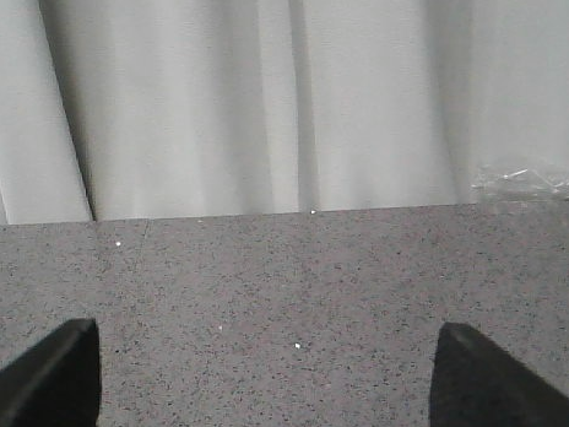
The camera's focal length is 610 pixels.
I need to know which is nearer the camera, the point at column 505, row 393 or the point at column 104, row 399.
=> the point at column 505, row 393
depth from camera for the point at column 108, row 405
Report lengths in cm.
=> 45.7 cm
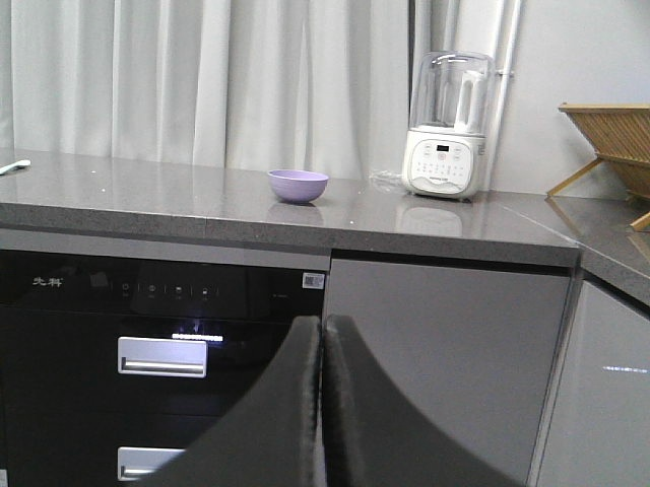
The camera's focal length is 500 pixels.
I need to know which is nearer the camera, the point at column 45, row 244 or the point at column 391, row 108.
=> the point at column 45, row 244
depth from camera for the point at column 352, row 108
Report lengths in cm.
=> 138.9 cm
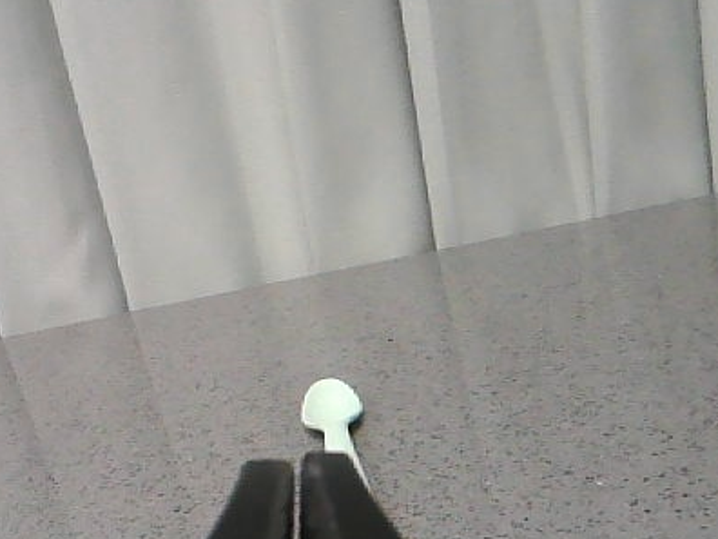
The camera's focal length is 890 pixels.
I need to know which is nearer the camera, the point at column 441, row 436 or the point at column 343, row 372.
=> the point at column 441, row 436
depth from camera for the point at column 557, row 333
Report lengths in cm.
=> 55.0 cm
